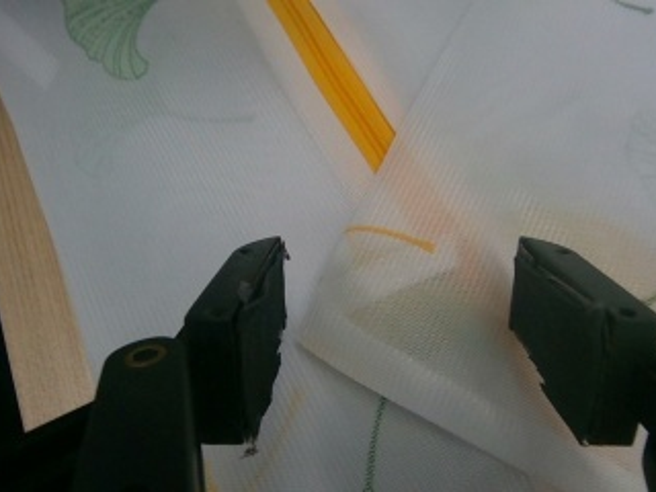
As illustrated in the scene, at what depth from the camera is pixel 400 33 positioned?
0.472 ft

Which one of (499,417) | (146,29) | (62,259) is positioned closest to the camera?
(499,417)

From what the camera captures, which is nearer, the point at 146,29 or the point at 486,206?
the point at 486,206

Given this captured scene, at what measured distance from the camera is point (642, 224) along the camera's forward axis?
112 millimetres

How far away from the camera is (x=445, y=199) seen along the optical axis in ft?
0.40

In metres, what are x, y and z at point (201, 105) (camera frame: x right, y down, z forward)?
(-0.039, -0.044, 0.142)

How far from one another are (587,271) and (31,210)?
15.0 cm

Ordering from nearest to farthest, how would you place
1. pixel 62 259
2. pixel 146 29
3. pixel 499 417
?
pixel 499 417, pixel 62 259, pixel 146 29

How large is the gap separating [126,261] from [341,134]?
0.07 metres

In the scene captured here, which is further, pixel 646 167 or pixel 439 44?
pixel 439 44

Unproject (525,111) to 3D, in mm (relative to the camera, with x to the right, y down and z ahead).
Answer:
(59, -40, 128)

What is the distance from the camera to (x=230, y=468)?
10.7 centimetres

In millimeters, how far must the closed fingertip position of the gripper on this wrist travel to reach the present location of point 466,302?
19

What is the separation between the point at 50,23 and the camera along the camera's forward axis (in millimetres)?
156

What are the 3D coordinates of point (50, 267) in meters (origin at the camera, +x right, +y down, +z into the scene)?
(-0.079, 0.006, 0.132)

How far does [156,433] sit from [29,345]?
94 mm

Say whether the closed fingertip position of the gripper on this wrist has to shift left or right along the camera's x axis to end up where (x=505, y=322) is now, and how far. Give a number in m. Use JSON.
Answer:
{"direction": "right", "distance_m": 0.027}

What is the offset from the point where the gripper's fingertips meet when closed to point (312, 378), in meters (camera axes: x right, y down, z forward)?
(-0.021, 0.024, 0.000)

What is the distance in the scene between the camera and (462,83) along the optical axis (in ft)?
0.44

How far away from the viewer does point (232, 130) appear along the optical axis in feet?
0.45

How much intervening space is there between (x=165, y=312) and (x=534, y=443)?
97mm

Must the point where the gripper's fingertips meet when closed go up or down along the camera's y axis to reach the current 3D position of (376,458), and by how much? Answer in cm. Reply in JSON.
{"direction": "down", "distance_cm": 4.1}

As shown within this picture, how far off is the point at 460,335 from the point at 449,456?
0.093ft

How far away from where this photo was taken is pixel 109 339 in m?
0.12

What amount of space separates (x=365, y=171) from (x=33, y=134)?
10.3cm

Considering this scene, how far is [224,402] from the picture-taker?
71 millimetres

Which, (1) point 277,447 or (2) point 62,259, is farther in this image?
(2) point 62,259
